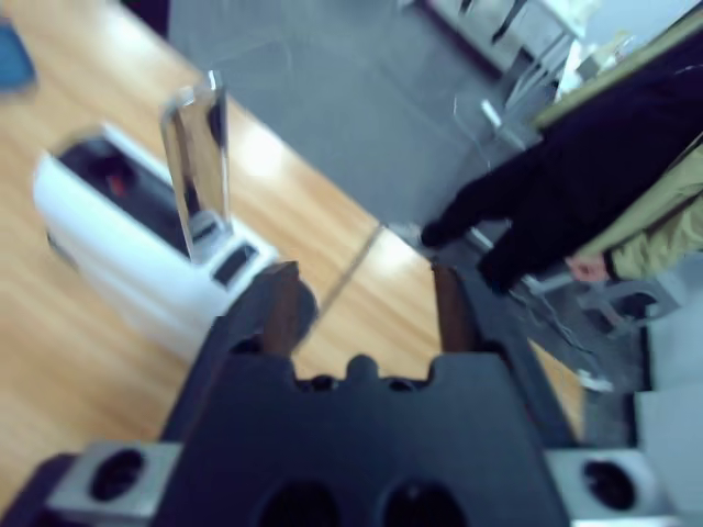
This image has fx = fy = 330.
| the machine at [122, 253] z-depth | 27.8 centimetres. |
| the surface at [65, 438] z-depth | 35.0 centimetres. |
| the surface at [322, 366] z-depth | 51.2 centimetres. |
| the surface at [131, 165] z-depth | 28.9 centimetres. |
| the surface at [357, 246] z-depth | 63.4 centimetres. |
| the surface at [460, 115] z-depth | 259.2 centimetres. |
